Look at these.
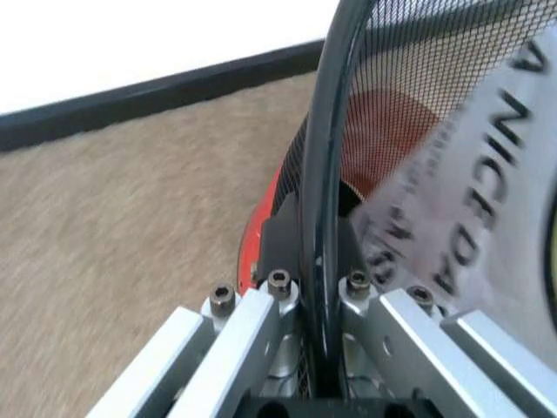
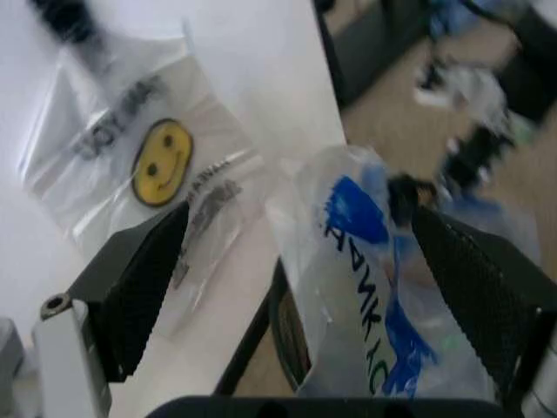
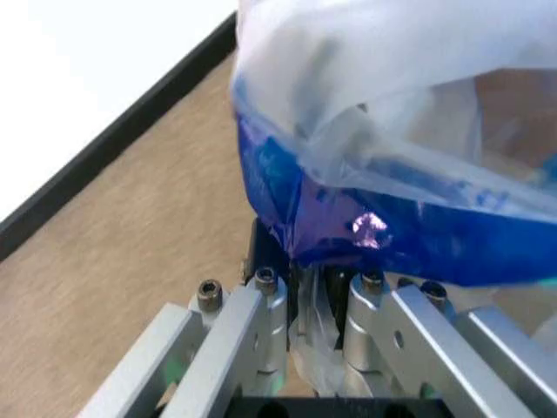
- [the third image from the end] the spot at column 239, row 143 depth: 41 cm.
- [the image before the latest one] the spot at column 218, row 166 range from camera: 51 cm.
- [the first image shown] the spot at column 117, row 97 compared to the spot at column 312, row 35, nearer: The spot at column 117, row 97.
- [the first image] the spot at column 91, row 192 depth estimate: 35 cm.
